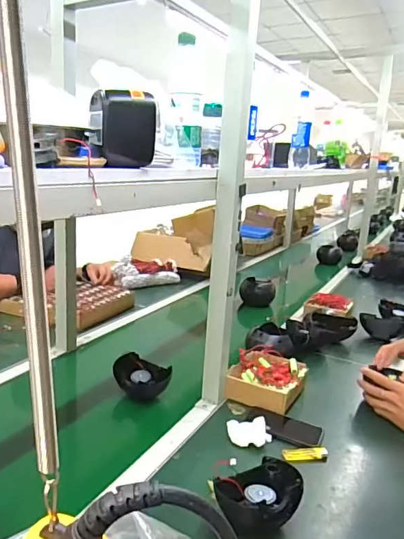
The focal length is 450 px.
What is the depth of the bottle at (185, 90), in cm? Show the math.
Endpoints: (184, 31), (186, 165)
Actual size ≈ 23.3 cm
Apparent size = sqrt((186 - 184)^2 + (165 - 31)^2) = 134 px
Distance = focal length * actual size / apparent size = 450 * 23.3 / 134 = 78.2 cm
